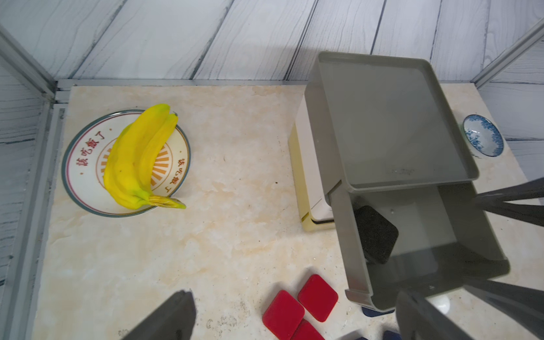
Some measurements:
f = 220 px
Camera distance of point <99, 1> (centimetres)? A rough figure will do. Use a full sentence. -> Along the camera's viewing axis, point <99, 1> is 37 centimetres out.
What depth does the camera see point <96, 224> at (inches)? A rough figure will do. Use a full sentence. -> The camera sees point <96, 224> at a depth of 15 inches.
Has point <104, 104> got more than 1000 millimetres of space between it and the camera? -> no
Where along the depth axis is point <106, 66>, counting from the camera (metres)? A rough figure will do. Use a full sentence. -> Point <106, 66> is at a depth of 0.48 metres.
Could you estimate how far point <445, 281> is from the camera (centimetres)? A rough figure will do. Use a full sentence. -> Point <445, 281> appears at a camera distance of 25 centimetres.
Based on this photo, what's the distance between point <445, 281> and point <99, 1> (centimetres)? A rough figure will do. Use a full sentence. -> In the real scene, point <445, 281> and point <99, 1> are separated by 63 centimetres, point to point.
